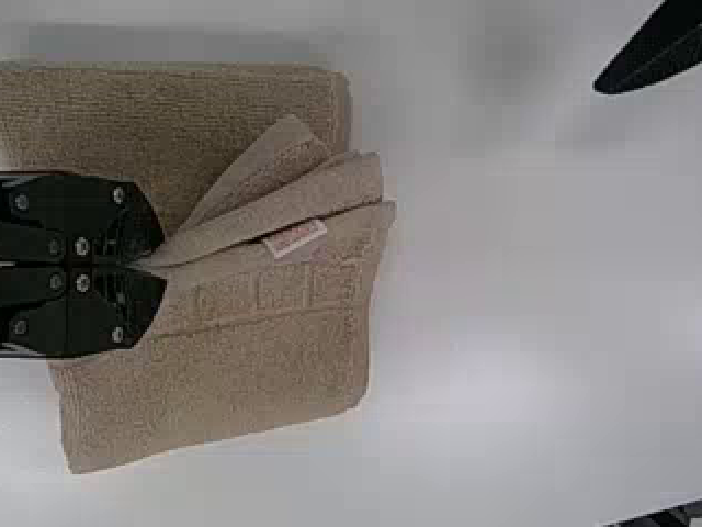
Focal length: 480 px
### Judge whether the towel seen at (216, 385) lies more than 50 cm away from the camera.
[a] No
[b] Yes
a

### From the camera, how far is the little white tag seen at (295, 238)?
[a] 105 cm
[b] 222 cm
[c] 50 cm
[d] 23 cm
d

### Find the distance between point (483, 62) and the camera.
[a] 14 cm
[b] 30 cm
b

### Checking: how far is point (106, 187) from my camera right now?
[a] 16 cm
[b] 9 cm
a

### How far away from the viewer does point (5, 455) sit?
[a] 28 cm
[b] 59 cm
a

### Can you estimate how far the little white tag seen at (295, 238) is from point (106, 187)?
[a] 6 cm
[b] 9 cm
b

